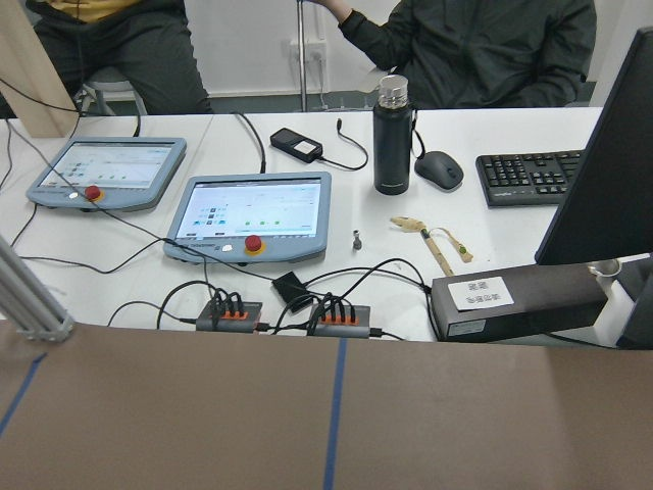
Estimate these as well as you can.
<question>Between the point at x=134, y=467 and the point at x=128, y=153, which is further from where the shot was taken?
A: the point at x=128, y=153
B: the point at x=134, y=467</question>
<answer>A</answer>
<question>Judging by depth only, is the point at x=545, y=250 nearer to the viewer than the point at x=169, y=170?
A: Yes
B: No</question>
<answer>A</answer>
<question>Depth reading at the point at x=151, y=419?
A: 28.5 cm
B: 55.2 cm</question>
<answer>B</answer>
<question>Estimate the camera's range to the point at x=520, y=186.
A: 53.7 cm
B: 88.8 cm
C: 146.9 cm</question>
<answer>B</answer>
